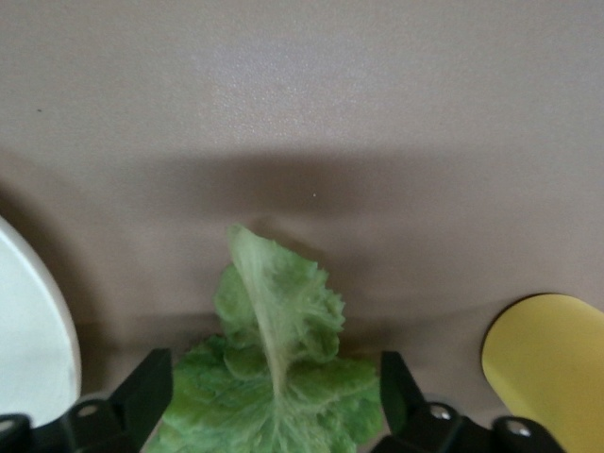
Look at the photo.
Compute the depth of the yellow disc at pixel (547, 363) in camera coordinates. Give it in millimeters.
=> Estimated at 151 mm.
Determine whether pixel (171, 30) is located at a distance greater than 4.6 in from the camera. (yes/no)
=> yes
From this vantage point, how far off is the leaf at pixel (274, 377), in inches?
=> Depth: 6.8 in.
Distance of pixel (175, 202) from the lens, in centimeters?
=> Looks like 17.2 cm.
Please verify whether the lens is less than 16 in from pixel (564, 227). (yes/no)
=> yes
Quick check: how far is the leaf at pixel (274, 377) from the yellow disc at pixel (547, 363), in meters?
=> Looks like 0.119 m.
